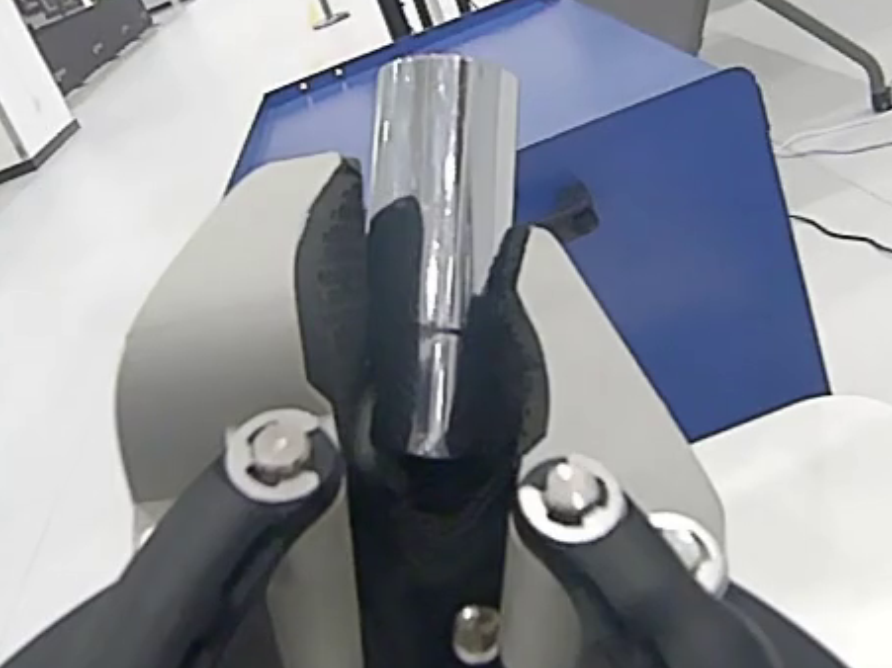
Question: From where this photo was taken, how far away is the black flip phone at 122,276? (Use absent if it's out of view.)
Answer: absent

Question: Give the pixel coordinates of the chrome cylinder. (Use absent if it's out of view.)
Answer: 438,240

